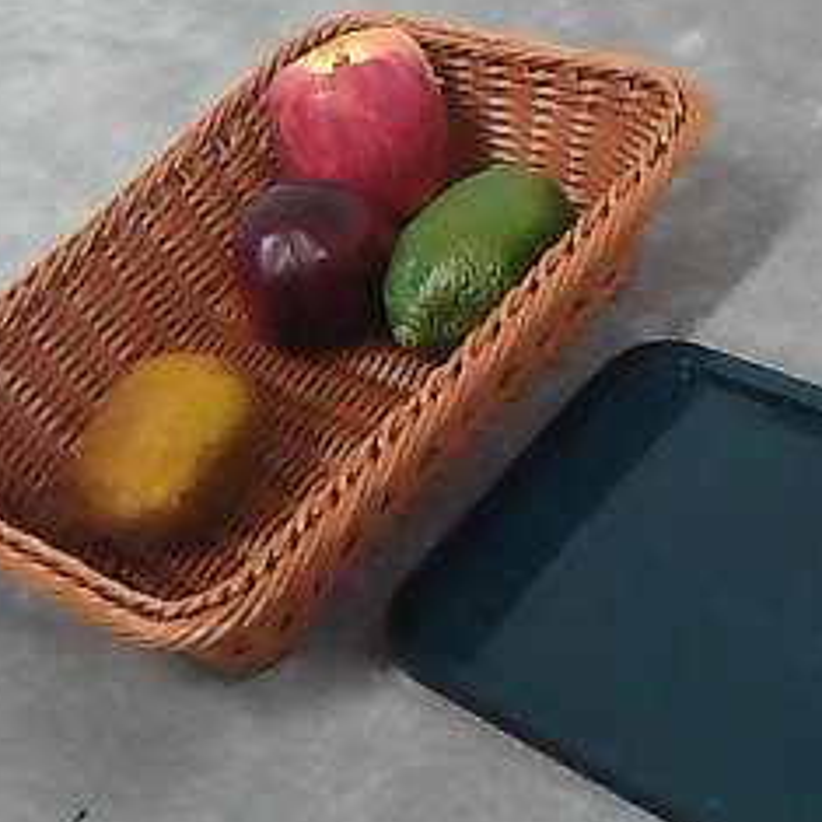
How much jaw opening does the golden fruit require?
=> about 65 mm
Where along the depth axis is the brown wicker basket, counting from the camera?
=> about 599 mm
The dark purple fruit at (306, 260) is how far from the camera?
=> about 563 mm
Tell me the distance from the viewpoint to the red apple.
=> about 593 mm
